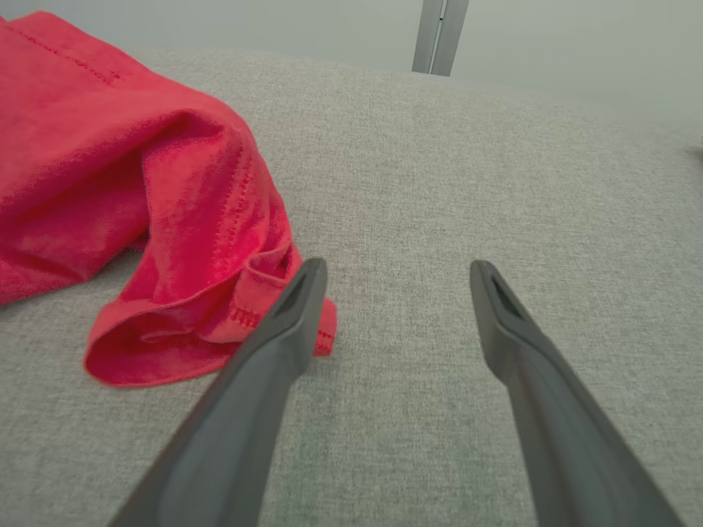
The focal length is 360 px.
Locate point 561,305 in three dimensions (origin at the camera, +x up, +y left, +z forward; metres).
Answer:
(-0.021, -0.101, 0.164)

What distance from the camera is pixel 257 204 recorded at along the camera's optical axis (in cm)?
14.0

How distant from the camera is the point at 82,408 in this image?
13.1 centimetres

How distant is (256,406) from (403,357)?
0.287 feet

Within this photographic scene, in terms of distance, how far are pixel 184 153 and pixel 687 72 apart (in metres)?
0.902

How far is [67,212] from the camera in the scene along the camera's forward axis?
0.134 m

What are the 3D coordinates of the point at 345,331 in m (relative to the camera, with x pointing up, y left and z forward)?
(-0.029, 0.002, 0.152)

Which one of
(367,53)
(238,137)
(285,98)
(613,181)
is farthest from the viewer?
(367,53)

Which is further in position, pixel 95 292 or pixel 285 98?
pixel 285 98

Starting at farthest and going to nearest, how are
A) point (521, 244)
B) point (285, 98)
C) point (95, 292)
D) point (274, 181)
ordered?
1. point (285, 98)
2. point (274, 181)
3. point (521, 244)
4. point (95, 292)

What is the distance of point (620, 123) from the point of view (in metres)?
0.311

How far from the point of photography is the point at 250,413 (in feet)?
0.220

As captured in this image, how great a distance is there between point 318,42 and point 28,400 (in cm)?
66.6

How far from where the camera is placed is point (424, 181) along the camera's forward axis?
8.50 inches

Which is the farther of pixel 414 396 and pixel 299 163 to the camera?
pixel 299 163

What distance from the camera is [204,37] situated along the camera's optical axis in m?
0.638

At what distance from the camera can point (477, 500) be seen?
119mm

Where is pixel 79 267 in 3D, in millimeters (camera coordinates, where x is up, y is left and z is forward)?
(-2, 107, 149)

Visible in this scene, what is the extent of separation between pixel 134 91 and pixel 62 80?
1.11 inches

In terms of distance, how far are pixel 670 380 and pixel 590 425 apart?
0.443ft

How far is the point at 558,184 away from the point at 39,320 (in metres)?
0.282

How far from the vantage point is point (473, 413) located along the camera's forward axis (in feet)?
0.442

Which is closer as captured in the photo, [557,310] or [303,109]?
[557,310]
